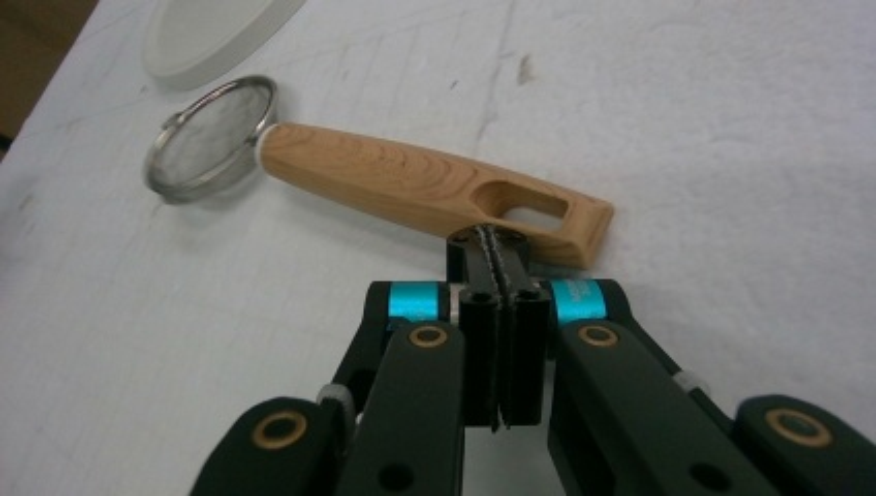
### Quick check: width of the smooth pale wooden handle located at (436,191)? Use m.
about 0.019 m

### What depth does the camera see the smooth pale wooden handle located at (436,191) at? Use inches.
about 3.9 in

